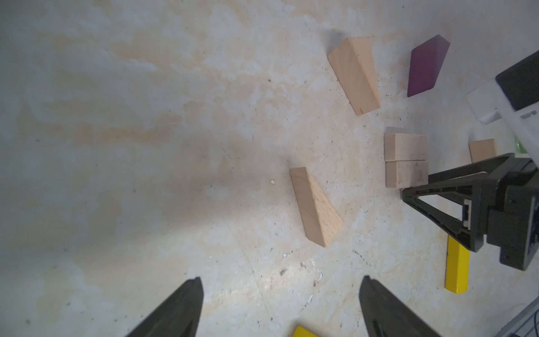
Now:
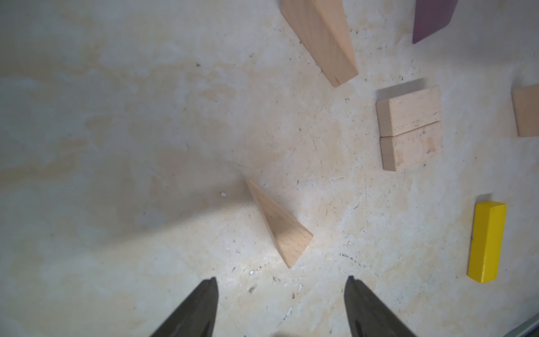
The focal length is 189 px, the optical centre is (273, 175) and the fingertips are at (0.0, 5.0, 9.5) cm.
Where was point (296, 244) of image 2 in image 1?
[332, 226]
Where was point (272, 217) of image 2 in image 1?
[318, 200]
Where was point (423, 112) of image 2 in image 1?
[416, 150]
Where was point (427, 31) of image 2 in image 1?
[417, 90]
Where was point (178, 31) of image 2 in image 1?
[260, 54]
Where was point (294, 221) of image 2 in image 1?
[333, 207]
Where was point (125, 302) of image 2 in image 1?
[179, 266]
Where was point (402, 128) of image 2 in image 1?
[402, 156]
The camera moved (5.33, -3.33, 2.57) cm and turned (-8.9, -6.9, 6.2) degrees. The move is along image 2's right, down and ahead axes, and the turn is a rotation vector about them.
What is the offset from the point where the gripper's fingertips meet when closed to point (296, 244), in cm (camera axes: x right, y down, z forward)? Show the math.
In image 1: (332, 226)
Lens distortion: small
With the camera's turn undone = (332, 226) rotated by (8.9, 6.9, -6.2) degrees = (360, 189)
Shift in x = 360 - 296 = 64 px
Pixels from centre = 360 - 273 = 87 px
Depth = (focal length × move right - pixels from centre × move ahead) / shift = (189 × 5.33 - 87 × 2.57) / 64 = (1007.37 - 223.59) / 64 = 783.78 / 64 = 12.2 cm
Right of the camera ≈ 1.5 cm
Down from the camera ≈ 4.2 cm
From the fingertips = (right, down, depth) - fingertips = (1.5, 4.2, 12.2) - (0.0, 5.0, 9.5) = (1.5, -0.8, 2.7) cm
Would the fingertips close on that exact spot? no
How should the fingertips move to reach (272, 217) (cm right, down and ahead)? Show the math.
In image 1: (318, 200)
Lens distortion: small
With the camera's turn undone = (318, 200) rotated by (8.9, 6.9, -6.2) degrees = (343, 164)
Shift in x = 343 - 272 = 71 px
Pixels from centre = 343 - 273 = 70 px
Depth = (focal length × move right - pixels from centre × move ahead) / shift = (189 × 5.33 - 70 × 2.57) / 71 = (1007.37 - 179.9) / 71 = 827.47 / 71 = 11.7 cm
Right of the camera ≈ -0.1 cm
Down from the camera ≈ 2.4 cm
From the fingertips = (right, down, depth) - fingertips = (-0.1, 2.4, 11.7) - (0.0, 5.0, 9.5) = (-0.1, -2.6, 2.2) cm
Would the fingertips close on that exact spot? no
